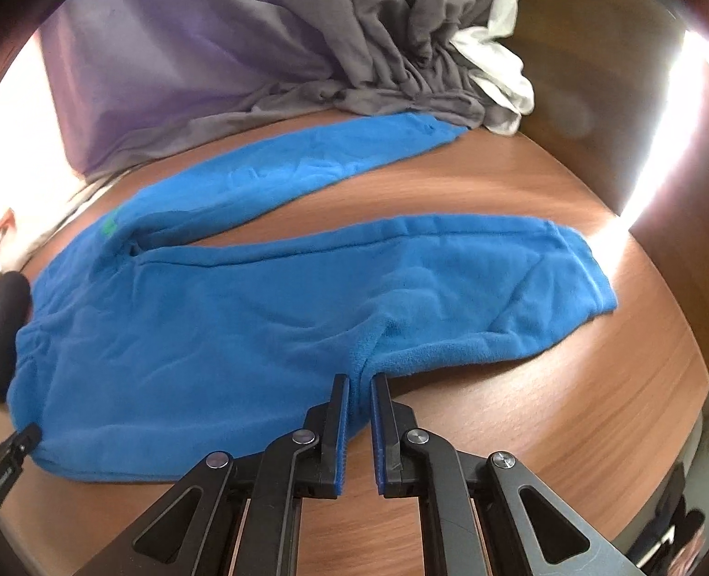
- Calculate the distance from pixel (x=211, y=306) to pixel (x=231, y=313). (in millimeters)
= 18
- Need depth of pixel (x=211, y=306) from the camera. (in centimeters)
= 16.9
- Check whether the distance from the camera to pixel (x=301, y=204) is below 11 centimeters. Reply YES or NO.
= NO
